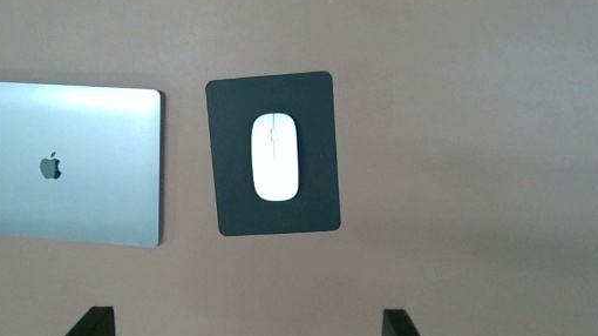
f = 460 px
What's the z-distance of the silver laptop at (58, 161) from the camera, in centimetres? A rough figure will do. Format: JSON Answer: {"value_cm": 61}
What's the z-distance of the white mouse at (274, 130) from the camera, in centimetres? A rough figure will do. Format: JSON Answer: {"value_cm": 58}
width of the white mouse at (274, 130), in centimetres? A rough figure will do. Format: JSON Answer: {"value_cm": 6}
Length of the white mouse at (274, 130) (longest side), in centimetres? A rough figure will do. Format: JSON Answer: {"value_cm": 11}
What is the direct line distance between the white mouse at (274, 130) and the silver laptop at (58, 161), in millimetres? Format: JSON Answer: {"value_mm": 298}
